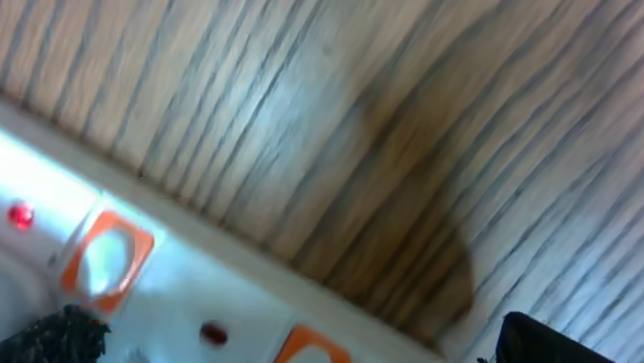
The image puts pixel (434, 350) at a depth of 116 millimetres.
The estimated depth of the power strip at (237, 298) from the camera is 96 millimetres.
Looking through the camera, pixel (584, 92) is about 101 millimetres away.
distance from pixel (434, 350) to the power strip at (237, 298) is roughly 58 millimetres
The distance from pixel (321, 61) to pixel (451, 121) is 36 millimetres.
From the lens, pixel (477, 113) is about 104 millimetres away.
